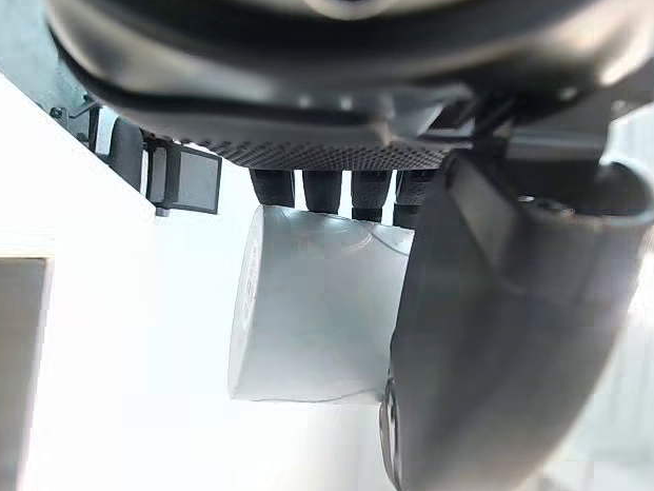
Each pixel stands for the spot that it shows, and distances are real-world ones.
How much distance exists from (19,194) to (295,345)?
1.437 feet

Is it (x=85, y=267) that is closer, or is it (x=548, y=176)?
(x=548, y=176)

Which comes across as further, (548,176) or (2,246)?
(2,246)

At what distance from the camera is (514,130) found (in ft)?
0.15

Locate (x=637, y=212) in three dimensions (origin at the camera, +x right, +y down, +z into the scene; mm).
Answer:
(42, -4, 41)

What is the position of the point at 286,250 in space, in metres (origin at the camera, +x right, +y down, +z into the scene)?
(-0.012, 0.001, 0.094)

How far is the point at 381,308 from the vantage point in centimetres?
8.8

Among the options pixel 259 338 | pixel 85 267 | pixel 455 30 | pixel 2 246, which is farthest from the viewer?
pixel 85 267

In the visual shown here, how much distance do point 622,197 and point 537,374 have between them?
0.03 m

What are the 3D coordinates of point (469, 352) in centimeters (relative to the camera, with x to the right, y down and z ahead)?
(2.3, 1.7, 4.9)

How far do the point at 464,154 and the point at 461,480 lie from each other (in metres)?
0.06

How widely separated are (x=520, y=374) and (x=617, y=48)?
0.05 m

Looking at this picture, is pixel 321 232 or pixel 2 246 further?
pixel 2 246

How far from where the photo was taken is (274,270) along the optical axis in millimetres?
92

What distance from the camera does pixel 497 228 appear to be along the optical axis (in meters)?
0.04

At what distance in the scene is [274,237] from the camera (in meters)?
0.10

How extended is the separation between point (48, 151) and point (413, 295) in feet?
1.71

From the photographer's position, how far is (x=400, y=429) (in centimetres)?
6.5

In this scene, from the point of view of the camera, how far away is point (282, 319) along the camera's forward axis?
0.09 metres

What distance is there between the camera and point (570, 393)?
0.05 metres

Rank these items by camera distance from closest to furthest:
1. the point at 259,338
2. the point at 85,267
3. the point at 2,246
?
1. the point at 259,338
2. the point at 2,246
3. the point at 85,267

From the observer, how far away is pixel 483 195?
0.04 metres

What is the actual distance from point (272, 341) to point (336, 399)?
1.10 inches
